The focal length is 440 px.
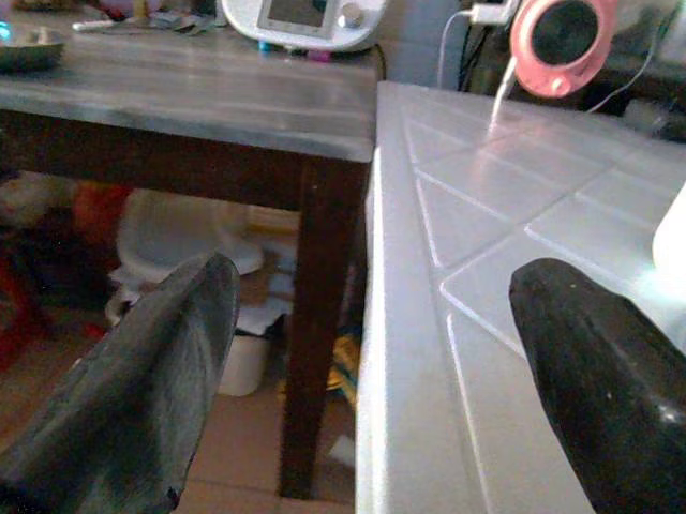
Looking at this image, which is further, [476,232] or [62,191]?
[62,191]

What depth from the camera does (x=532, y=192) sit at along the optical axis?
344 mm

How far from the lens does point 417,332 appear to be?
0.187 m

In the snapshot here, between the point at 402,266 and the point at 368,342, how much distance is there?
0.047 meters

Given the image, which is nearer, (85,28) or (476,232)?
(476,232)

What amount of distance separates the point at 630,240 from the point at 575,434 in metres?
0.269

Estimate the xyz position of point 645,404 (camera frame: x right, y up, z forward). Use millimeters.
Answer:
(42, -21, 59)

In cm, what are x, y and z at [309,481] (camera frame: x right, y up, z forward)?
(-5.7, -39.9, 74.8)

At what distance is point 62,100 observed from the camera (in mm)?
385

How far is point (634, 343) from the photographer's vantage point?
2.59 inches

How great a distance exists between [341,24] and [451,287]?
58.9 centimetres

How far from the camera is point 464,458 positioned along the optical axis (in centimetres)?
13.8

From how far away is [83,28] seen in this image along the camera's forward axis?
0.647 metres

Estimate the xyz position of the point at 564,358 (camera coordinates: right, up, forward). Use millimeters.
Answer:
(40, -19, 78)

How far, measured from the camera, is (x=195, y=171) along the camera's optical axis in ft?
1.425

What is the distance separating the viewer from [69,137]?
1.386 ft

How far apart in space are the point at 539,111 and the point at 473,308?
50.6 centimetres

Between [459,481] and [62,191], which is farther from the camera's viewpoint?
[62,191]

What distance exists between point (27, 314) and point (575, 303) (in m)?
1.099

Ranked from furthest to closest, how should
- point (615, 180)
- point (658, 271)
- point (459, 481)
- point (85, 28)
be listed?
1. point (85, 28)
2. point (615, 180)
3. point (658, 271)
4. point (459, 481)

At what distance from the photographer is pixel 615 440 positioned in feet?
0.214

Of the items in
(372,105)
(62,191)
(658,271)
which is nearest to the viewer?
(658,271)

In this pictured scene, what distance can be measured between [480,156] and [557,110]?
312 millimetres
